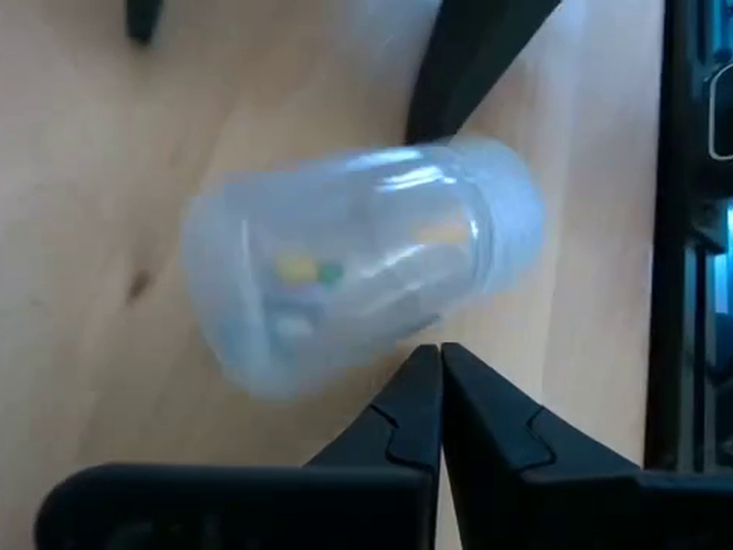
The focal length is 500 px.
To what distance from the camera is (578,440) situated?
0.062 metres

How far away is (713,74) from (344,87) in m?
0.158

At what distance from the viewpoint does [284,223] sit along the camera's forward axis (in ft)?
0.345

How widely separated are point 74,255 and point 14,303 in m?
0.012

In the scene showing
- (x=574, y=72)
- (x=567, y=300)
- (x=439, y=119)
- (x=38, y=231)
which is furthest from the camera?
(x=574, y=72)

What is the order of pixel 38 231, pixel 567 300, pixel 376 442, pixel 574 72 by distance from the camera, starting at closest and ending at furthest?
1. pixel 376 442
2. pixel 38 231
3. pixel 567 300
4. pixel 574 72

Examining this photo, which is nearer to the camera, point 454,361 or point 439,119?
point 454,361

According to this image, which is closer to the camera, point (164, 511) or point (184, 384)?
point (164, 511)

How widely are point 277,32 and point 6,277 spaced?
7.9cm

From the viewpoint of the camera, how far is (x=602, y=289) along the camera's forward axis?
156mm

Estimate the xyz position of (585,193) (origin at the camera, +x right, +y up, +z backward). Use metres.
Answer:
(0.072, 0.027, -0.160)

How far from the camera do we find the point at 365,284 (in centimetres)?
10.8

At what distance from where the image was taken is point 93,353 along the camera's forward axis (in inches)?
3.34

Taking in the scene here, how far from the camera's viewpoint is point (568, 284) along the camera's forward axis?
14.9 cm

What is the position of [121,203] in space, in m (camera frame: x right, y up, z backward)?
(-0.046, 0.013, -0.093)

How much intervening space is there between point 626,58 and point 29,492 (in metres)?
0.228

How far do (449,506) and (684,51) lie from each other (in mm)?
200

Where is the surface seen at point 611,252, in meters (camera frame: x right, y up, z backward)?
(0.081, 0.007, -0.162)

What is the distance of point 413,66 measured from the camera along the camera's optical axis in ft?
0.455

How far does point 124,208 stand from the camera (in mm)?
93

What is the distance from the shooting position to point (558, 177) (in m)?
0.154

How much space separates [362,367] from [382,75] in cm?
7.7

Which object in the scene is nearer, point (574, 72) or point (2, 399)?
point (2, 399)
